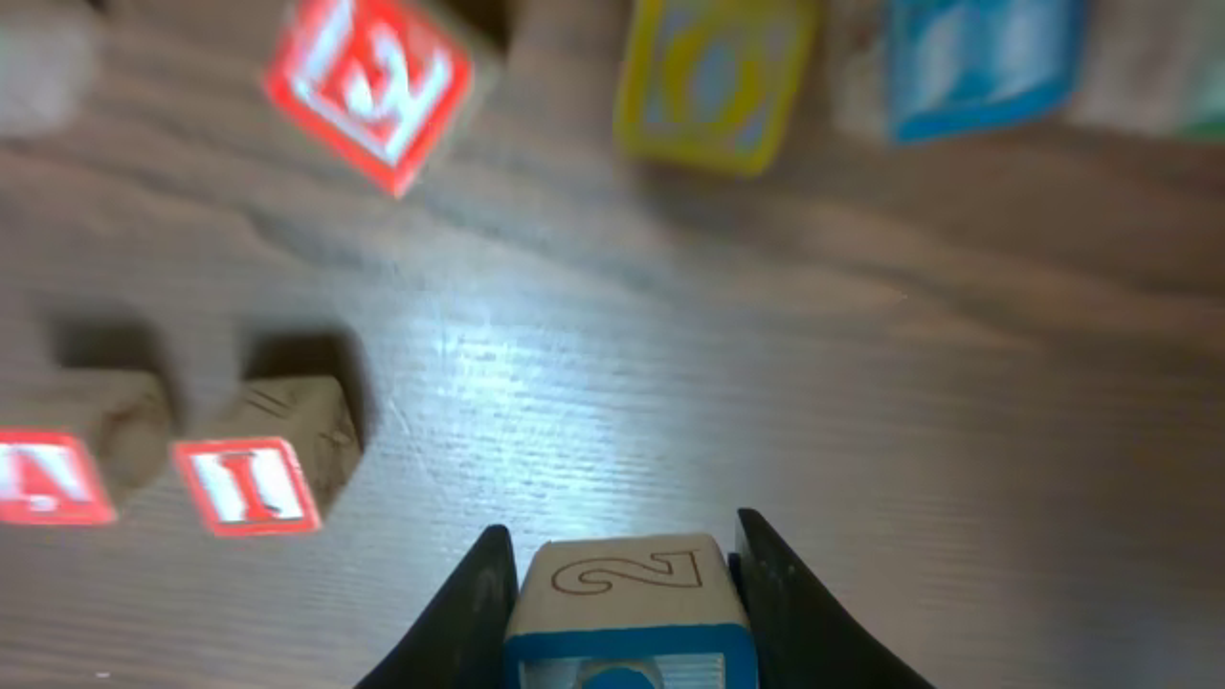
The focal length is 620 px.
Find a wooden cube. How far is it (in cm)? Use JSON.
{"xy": [87, 427], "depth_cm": 15.0}
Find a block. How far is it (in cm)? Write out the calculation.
Location: (626, 621)
Edge pixels: (513, 611), (743, 611)
Size in the image = 743 − 513 = 230 px
Physical size ≈ 2.6 cm
Distance = focal length × physical size / size in the image = 620 × 2.6 / 230 = 7.0 cm
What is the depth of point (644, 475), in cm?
18.7
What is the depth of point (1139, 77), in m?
0.12
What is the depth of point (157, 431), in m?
0.17
